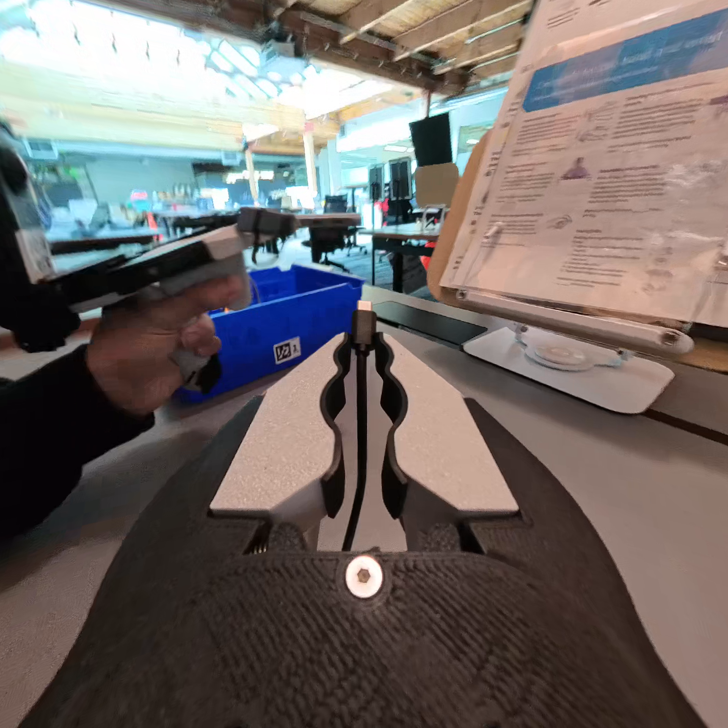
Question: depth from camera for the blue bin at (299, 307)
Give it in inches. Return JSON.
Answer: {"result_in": 16.1}

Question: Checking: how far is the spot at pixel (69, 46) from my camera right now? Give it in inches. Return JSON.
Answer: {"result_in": 162.8}

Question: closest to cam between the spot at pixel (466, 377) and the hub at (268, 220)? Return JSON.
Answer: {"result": "hub at (268, 220)"}

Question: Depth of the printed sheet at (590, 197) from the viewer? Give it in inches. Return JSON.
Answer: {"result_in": 12.3}

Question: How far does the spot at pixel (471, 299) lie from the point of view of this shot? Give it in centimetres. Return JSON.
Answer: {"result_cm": 36.3}

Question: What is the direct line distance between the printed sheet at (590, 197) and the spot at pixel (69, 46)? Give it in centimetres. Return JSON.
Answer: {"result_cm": 703.7}

